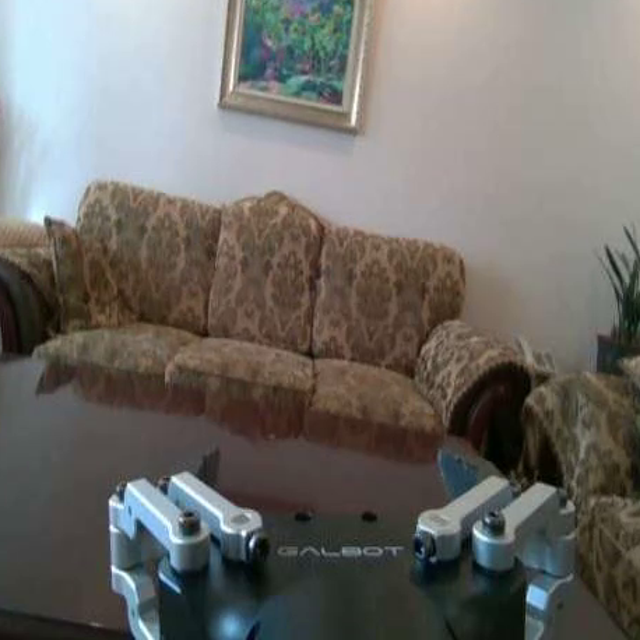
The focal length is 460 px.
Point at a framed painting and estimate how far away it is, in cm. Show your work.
Location: (299, 24)
Edges: (226, 39), (367, 52)
Apparent size = √((367 − 226)² + (52 − 39)²) = 142 px
Physical size ≈ 79.0 cm
Depth = focal length × physical size ÷ apparent size = 460 × 79.0 ÷ 142 = 255.9 cm
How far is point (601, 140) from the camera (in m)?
2.553
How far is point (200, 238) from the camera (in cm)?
238.3
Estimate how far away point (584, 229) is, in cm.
259.3
